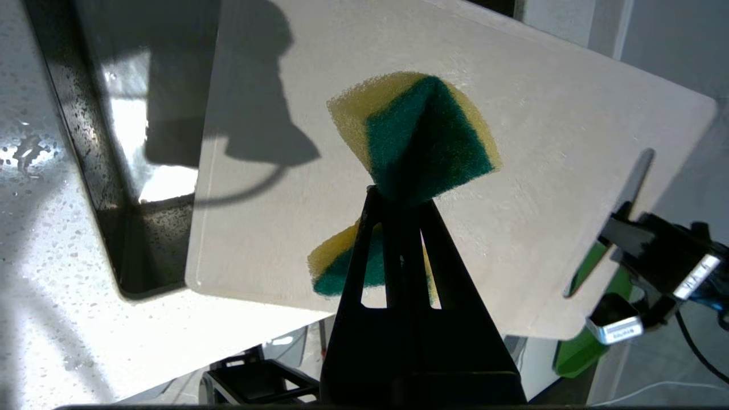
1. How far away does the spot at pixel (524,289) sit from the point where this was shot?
Maybe 343 mm.
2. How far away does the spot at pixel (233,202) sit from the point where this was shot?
Maybe 264 mm.
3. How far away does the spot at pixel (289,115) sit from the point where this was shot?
Maybe 248 mm.
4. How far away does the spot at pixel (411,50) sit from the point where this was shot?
Maybe 248 mm.
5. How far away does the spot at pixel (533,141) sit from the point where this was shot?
Maybe 289 mm.
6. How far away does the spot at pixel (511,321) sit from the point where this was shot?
Maybe 358 mm.
